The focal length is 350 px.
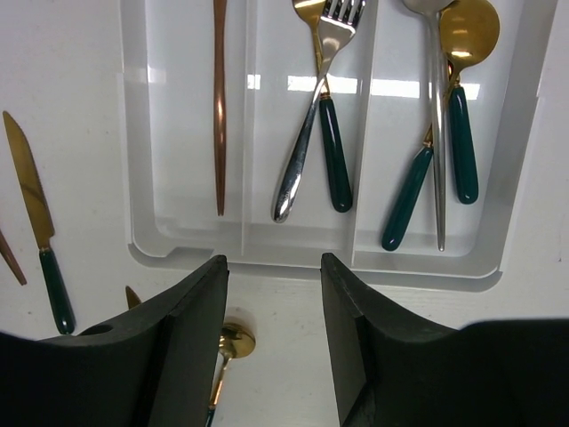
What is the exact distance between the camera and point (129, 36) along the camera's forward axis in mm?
227

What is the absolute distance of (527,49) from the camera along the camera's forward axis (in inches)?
8.96

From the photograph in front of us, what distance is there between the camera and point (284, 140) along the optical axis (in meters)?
0.26

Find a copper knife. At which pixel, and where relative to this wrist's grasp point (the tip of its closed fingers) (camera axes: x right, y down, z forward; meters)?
(219, 107), offset (-0.044, -0.099, 0.108)

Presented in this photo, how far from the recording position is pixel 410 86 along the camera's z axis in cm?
24.8

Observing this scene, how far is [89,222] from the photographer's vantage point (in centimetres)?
29.5

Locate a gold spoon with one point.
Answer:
(462,133)

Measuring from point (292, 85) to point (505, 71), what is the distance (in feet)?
0.49

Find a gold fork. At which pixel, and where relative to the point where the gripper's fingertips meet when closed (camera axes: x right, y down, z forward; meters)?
(333,151), offset (0.040, -0.066, 0.107)

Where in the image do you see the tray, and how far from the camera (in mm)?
(500, 178), 249 mm

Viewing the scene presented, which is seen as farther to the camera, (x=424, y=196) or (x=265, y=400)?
(x=265, y=400)

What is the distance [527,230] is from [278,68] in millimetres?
230

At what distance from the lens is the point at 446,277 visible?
256 millimetres

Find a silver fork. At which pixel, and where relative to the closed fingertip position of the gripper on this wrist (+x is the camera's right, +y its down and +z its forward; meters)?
[306,133], offset (0.020, -0.079, 0.107)

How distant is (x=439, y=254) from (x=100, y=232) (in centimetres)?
28.2

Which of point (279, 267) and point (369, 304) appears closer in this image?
point (369, 304)

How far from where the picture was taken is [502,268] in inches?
9.55

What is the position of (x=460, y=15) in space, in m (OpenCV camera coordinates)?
(0.114, -0.132, 0.228)

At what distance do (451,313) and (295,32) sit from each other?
0.846 feet

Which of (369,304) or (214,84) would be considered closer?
(369,304)

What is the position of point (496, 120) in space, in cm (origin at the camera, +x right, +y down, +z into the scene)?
(15.2, -6.9, 25.1)

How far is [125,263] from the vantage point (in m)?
0.30
